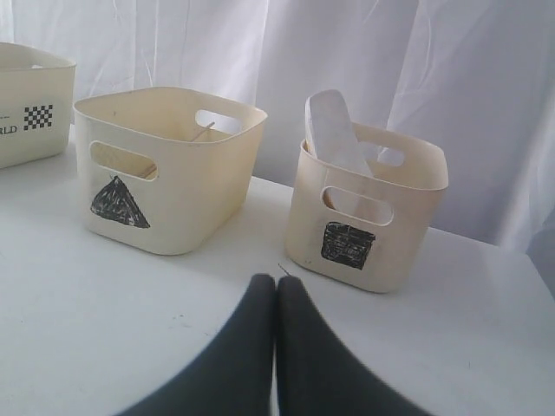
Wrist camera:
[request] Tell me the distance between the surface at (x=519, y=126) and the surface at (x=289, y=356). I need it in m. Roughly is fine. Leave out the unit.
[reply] 0.75
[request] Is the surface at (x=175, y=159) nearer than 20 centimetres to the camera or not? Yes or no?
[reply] No
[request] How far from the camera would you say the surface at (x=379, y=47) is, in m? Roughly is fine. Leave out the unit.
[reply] 0.71
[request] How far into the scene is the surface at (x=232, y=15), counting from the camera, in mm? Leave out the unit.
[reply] 761
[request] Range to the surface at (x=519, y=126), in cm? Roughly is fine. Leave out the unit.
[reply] 70
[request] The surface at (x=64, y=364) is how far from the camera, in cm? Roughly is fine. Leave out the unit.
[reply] 35
